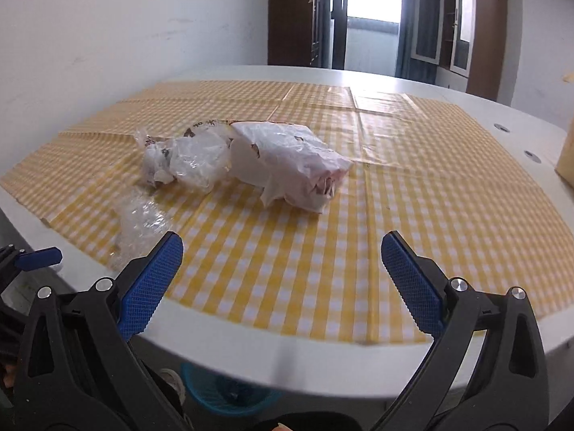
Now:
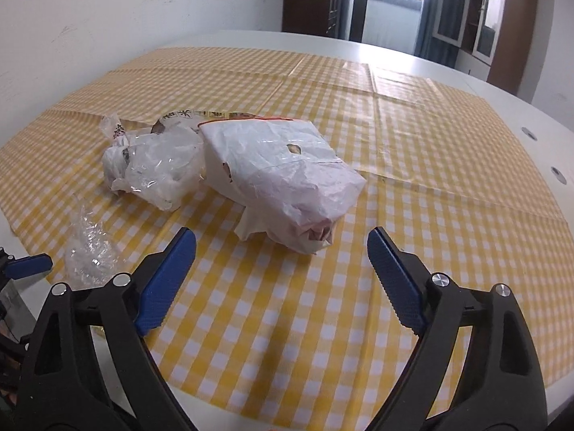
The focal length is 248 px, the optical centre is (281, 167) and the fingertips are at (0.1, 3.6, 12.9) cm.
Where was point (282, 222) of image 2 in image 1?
[296, 183]
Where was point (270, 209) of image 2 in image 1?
[287, 172]
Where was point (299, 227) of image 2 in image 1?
[309, 182]
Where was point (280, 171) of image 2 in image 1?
[292, 147]
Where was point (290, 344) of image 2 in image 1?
[313, 272]
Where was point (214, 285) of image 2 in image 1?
[248, 238]
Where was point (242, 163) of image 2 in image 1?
[266, 143]
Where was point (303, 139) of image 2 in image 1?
[304, 135]
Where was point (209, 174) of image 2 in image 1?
[235, 164]
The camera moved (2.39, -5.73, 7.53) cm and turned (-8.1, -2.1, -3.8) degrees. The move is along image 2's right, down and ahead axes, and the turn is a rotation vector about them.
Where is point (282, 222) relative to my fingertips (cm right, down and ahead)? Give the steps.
Same point in image 1: (296, 183)
Lens distortion: small
Without the rotation = (296, 183) rotated by (8.1, 2.1, 3.8) degrees = (305, 149)
Shift in y = 149 - 222 = -73 px
Pixels from centre = 149 - 167 = -18 px
Depth = (focal length * move down - pixels from centre * move ahead) / shift = (248 * (-5.73) - (-18) * 7.53) / (-73) = (-1421.04 - (-135.54)) / (-73) = -1285.5 / (-73) = 17.6 cm
Right of the camera = (x - centre x) * depth / focal length = (282 - 281) * 17.6 / 248 = 0.1 cm
Down from the camera = (y - centre y) * depth / focal length = (222 - 167) * 17.6 / 248 = 3.9 cm
Offset = (right, down, depth) - fingertips = (0.1, 3.9, 17.6) - (0.1, 3.6, 12.9) = (0.0, 0.3, 4.7) cm
Would closing now pinch that exact spot? no
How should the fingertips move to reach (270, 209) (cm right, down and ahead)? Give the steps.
Same point in image 1: (287, 172)
Lens distortion: small
Without the rotation = (287, 172) rotated by (8.1, 2.1, 3.8) degrees = (297, 137)
Shift in y = 137 - 209 = -72 px
Pixels from centre = 137 - 167 = -30 px
Depth = (focal length * move down - pixels from centre * move ahead) / shift = (248 * (-5.73) - (-30) * 7.53) / (-72) = (-1421.04 - (-225.9)) / (-72) = -1195.14 / (-72) = 16.6 cm
Right of the camera = (x - centre x) * depth / focal length = (270 - 281) * 16.6 / 248 = -0.7 cm
Down from the camera = (y - centre y) * depth / focal length = (209 - 167) * 16.6 / 248 = 2.8 cm
Offset = (right, down, depth) - fingertips = (-0.7, 2.8, 16.6) - (0.1, 3.6, 12.9) = (-0.8, -0.8, 3.7) cm
Would closing now pinch that exact spot? no
